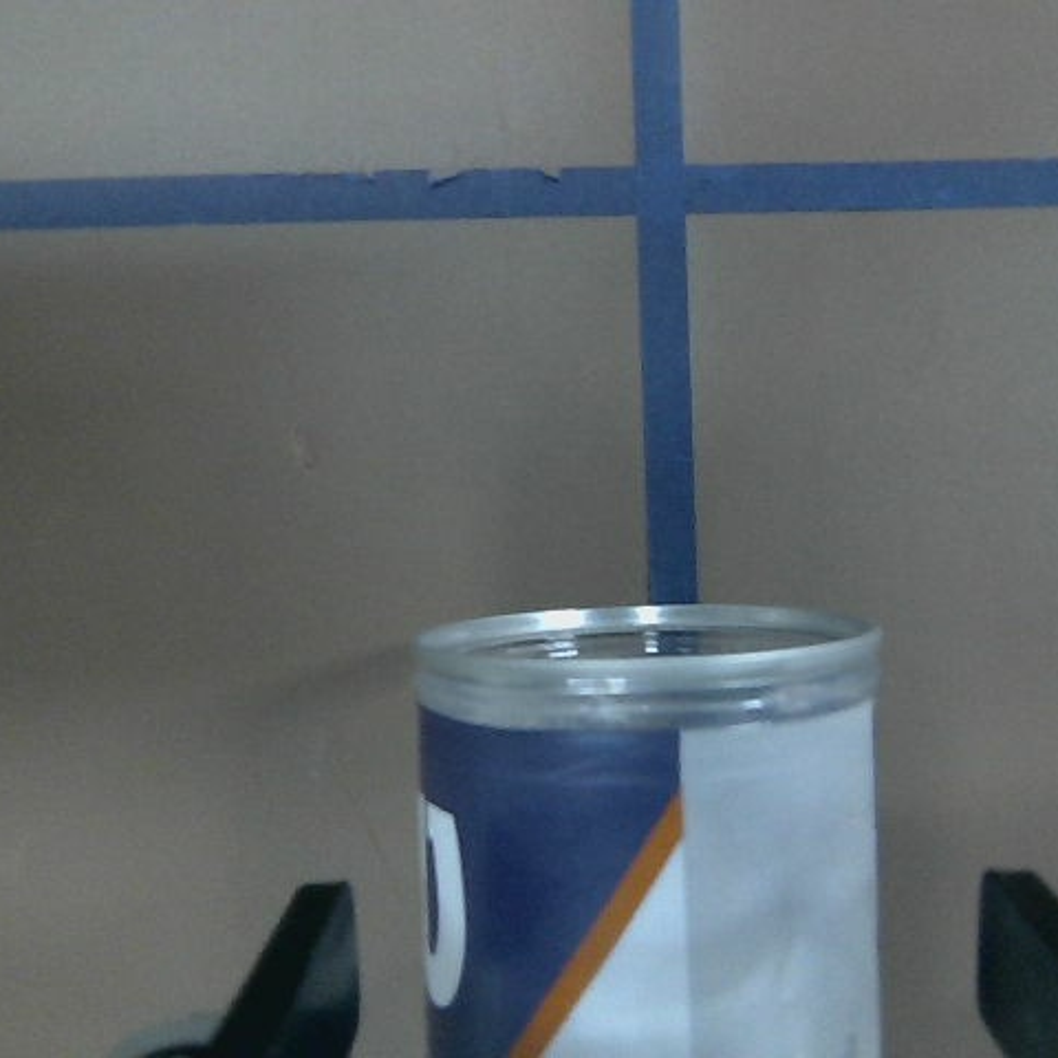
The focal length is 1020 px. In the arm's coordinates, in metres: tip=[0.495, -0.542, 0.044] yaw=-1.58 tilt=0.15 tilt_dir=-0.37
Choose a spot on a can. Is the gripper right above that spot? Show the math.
Can: at (646, 810)
Where the gripper would land: (660, 901)
Offset right in the image ≈ -0.002 m
Offset up in the image ≈ 0.014 m
Image right, in the arm's axes = (cos(yaw), sin(yaw)) = (cos(-1.58), sin(-1.58)) = (-0.009, -1.000)
Image up, in the arm's axes = (-sin(yaw), cos(yaw)) = (1.000, -0.009)
Move = offset right × image right + offset up × image up = -0.002 × (-0.009, -1.000) + 0.014 × (1.000, -0.009) = (0.014, 0.002) m
New position = tip + move = (0.495, -0.542) + (0.014, 0.002) = (0.509, -0.540) m
Distance to move = √(0.014² + 0.002²) = 0.014 m
Lined up (within 0.02 m)? 0.014 < 0.02, so yes
